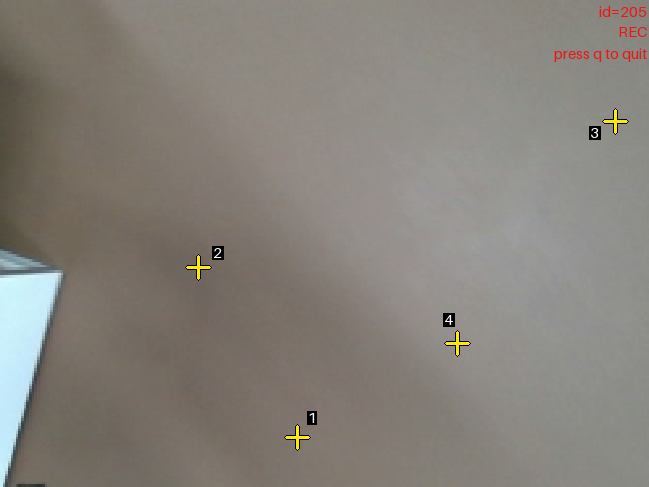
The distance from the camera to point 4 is 49.1 centimeters.
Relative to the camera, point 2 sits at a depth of 51.5 centimeters.
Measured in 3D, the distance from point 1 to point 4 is 15.0 centimeters.
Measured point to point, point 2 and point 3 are 33.7 centimeters apart.
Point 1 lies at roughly 50.8 centimeters from the camera.
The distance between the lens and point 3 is 47.4 centimeters.
